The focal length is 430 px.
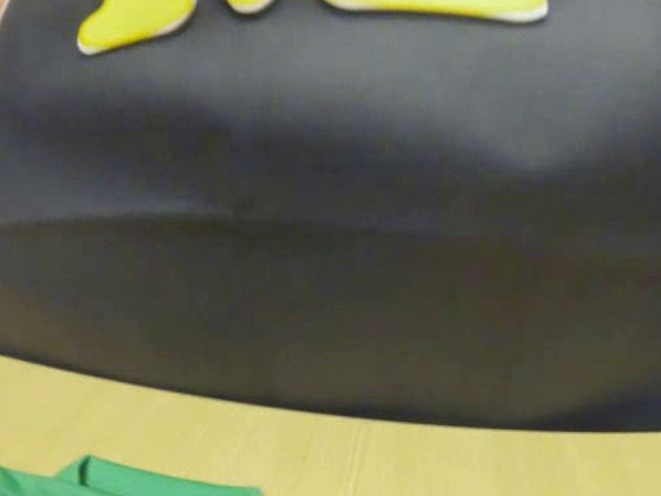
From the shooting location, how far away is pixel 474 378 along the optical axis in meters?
0.31

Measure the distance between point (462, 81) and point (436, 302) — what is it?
0.17 meters

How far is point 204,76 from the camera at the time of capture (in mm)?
268

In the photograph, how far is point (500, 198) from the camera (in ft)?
0.85

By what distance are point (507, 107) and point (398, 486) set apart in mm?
300

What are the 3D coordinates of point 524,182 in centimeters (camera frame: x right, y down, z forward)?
(12.3, -5.4, 25.2)

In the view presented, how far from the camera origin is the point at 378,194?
0.27m

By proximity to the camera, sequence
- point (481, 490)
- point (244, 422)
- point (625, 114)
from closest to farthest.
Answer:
1. point (625, 114)
2. point (481, 490)
3. point (244, 422)

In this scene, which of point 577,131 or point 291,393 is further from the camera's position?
point 291,393

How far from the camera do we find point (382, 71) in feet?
0.82

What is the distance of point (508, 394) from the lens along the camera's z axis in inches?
12.14

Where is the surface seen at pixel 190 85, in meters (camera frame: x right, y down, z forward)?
(-0.097, -0.137, 0.271)

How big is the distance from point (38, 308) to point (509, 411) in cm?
47.0

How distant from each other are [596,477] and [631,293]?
0.17 metres

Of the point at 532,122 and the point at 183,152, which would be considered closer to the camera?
the point at 532,122

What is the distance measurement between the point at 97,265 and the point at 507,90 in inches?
13.59

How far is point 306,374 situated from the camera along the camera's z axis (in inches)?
12.99

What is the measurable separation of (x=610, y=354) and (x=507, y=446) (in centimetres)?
12.4

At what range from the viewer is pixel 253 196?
11.29 inches

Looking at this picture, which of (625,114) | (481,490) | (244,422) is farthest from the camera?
(244,422)

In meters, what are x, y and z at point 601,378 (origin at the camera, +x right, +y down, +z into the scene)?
(0.231, 0.111, 0.288)

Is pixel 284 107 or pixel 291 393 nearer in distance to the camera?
pixel 284 107

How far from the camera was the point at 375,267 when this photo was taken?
28.9 cm
